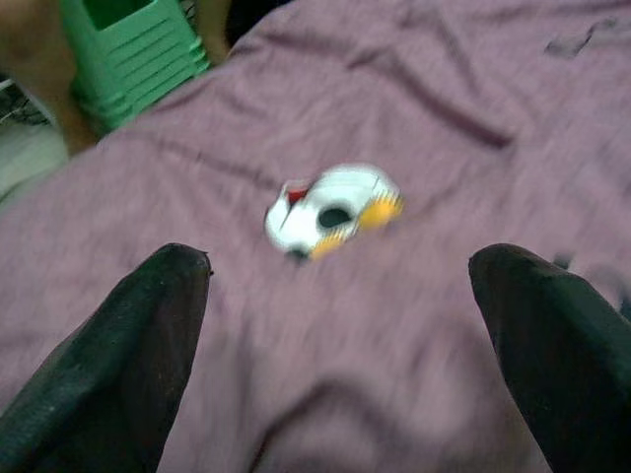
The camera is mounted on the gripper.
[request] What is the distance between the camera and the surface at [369, 219]?
[reply] 21.8 cm.
[request] More than 20 cm between the camera and the surface at [561, 436]?
[reply] No.
[request] What's the depth to the surface at [117, 387]?
[reply] 5.8 cm.
[request] The surface at [288, 315] is it farther from camera than the surface at [141, 444]?
[reply] Yes.
[request] camera to the surface at [192, 145] distance pls
[reply] 30.0 cm.
[request] Is it more than 60 cm from the camera to the surface at [148, 38]?
[reply] Yes.
